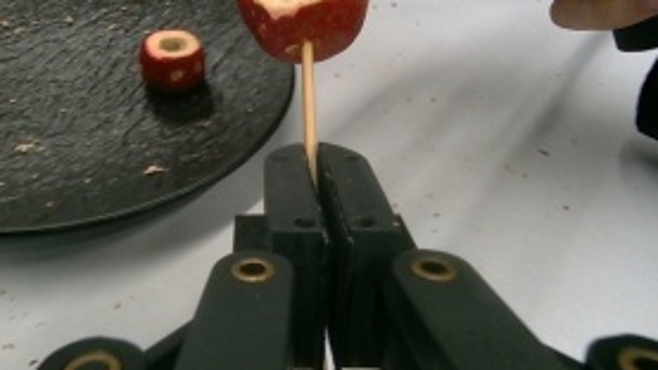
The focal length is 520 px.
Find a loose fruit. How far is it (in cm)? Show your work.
Location: (172, 60)
Endpoints: (141, 61), (203, 61)
Span in pixels = 203 - 141 = 62 px
Actual span ≈ 2.7 cm
Distance from the camera = focal length · actual span / span in pixels = 520 · 2.7 / 62 = 22.6 cm
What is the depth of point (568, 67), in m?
0.302
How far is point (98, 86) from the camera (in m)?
0.239
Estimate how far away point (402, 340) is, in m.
0.069
